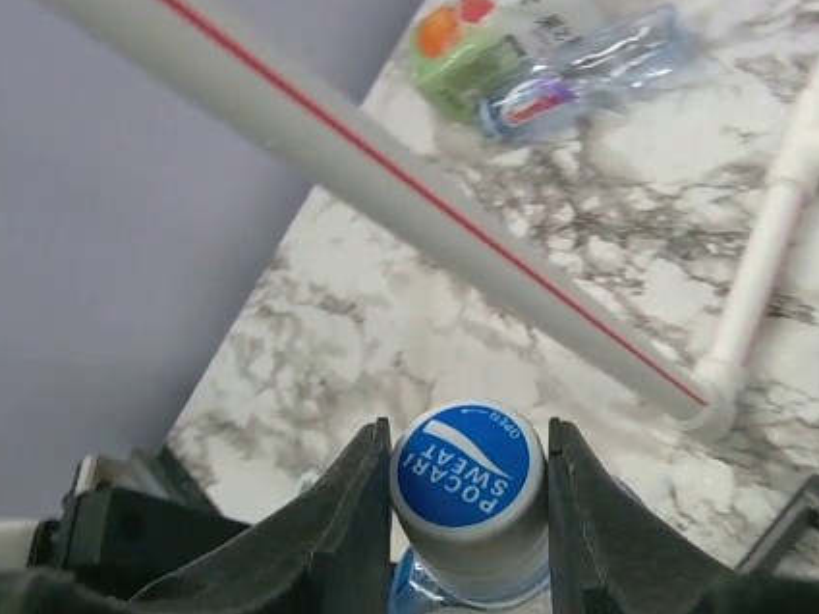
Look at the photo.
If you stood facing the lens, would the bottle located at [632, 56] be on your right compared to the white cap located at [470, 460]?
No
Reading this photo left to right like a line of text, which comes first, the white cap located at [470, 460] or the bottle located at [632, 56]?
The white cap
